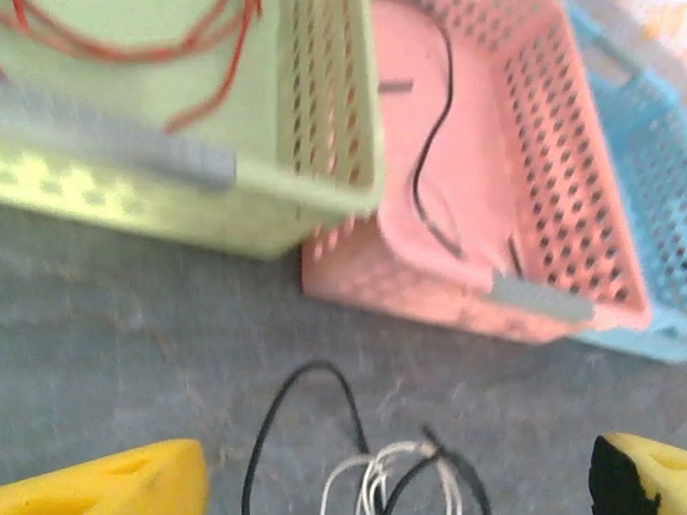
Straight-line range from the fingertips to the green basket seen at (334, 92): 21.5 cm.
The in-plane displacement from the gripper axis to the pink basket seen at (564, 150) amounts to 12.6 cm right and 3.3 cm down.
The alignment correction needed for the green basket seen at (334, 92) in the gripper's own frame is 3.2 cm left and 2.9 cm up.
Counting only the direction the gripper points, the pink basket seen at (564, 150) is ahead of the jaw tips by 34.4 cm.
